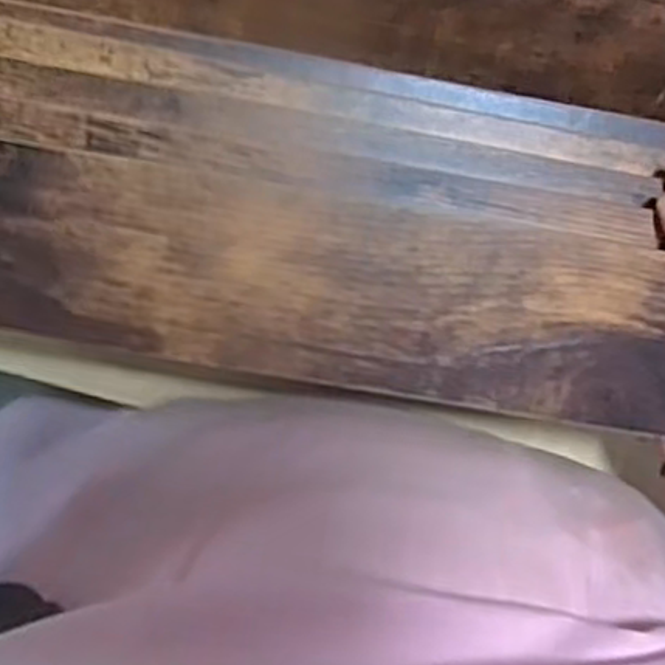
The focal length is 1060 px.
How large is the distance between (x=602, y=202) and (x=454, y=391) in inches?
3.28

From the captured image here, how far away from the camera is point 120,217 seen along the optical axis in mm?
340

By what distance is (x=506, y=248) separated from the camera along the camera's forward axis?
0.341 metres

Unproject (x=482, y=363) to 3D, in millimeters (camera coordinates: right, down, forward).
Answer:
(49, 9, 346)

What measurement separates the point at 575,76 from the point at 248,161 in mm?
131

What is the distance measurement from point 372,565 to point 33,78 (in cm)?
19.7

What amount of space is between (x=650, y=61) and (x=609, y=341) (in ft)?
0.363

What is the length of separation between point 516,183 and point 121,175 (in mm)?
132

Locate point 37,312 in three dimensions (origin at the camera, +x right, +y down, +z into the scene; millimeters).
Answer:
(-93, -8, 349)

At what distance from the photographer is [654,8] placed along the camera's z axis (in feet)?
1.178

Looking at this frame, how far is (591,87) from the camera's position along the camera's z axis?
38.9cm

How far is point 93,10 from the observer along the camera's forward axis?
0.390 m

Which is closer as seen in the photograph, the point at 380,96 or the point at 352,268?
the point at 352,268

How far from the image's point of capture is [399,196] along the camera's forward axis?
1.130 feet

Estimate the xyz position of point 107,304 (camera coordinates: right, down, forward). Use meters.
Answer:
(-0.071, -0.010, 0.347)

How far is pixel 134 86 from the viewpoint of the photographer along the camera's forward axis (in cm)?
36.6

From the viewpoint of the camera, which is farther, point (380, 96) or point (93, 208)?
point (380, 96)

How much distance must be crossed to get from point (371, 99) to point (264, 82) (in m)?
0.039

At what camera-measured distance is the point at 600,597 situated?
0.313 meters

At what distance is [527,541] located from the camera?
12.60 inches
